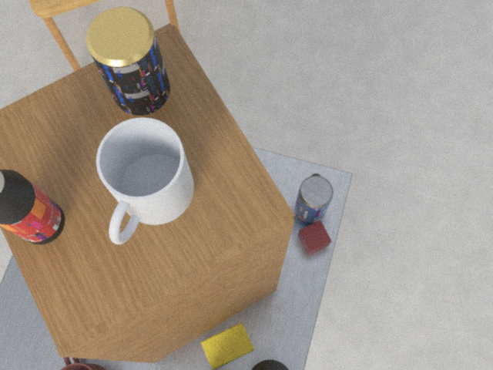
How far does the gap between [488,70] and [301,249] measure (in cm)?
137.7

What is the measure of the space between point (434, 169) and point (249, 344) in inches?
47.68

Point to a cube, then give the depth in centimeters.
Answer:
[314,237], 116.5 centimeters

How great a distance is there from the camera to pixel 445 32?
2236mm

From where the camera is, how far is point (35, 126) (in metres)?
0.667

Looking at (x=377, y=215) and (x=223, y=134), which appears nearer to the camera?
(x=223, y=134)

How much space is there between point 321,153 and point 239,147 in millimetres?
1467

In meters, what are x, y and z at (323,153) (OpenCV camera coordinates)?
(0.277, -0.112, 2.094)

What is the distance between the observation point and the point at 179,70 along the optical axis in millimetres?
686

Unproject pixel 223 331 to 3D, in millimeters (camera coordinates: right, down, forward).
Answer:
(-44, 284, 1132)

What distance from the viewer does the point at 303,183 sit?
1122mm

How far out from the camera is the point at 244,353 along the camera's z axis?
44.06 inches

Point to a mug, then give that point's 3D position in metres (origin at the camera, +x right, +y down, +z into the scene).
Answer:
[80, 368], at (-0.322, 0.355, 1.136)

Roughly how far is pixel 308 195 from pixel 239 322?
290 millimetres

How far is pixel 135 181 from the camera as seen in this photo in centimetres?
64.1

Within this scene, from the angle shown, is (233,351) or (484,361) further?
(484,361)

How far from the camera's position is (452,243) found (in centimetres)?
198.9

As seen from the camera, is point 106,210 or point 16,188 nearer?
point 16,188

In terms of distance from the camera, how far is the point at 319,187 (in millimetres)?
1119
